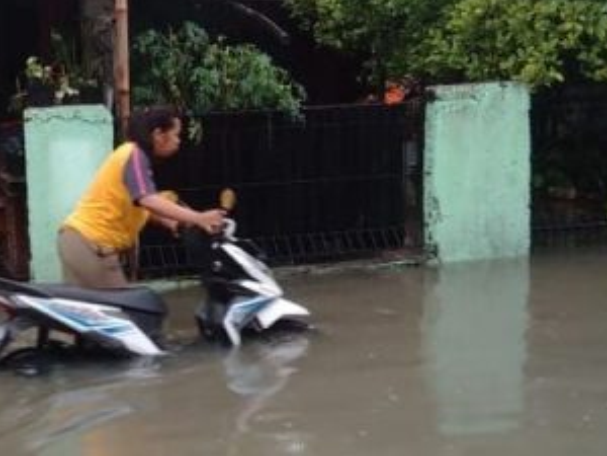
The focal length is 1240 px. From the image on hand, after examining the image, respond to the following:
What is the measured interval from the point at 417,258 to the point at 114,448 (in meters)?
4.86

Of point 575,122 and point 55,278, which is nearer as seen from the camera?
point 55,278

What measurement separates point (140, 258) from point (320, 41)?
2844 millimetres

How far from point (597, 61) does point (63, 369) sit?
16.8 ft

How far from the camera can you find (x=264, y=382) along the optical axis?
6536mm

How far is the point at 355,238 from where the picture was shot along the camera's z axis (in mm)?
9927

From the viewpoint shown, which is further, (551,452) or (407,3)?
(407,3)

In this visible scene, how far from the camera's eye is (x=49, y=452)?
5350 millimetres

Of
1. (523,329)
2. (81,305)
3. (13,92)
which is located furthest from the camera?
(13,92)

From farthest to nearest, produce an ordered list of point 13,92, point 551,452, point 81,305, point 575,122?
point 13,92 > point 575,122 > point 81,305 > point 551,452

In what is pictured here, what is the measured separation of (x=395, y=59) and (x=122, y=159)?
14.2ft

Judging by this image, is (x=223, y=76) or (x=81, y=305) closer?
(x=81, y=305)

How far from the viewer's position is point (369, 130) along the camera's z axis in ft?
32.3

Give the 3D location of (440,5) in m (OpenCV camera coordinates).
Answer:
(1.08, -1.78, 10.18)

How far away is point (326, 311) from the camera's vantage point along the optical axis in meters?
8.35

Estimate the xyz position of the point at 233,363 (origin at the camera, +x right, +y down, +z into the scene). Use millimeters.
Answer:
(-390, 754, 6915)

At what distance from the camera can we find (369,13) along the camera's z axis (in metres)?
10.3

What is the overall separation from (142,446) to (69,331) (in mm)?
1266

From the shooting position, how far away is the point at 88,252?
685 centimetres

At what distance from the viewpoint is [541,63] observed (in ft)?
32.0

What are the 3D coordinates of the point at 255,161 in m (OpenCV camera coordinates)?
(-0.36, -0.50, 9.36)

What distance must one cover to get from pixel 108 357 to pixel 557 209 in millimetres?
5264

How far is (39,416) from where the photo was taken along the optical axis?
5892 millimetres
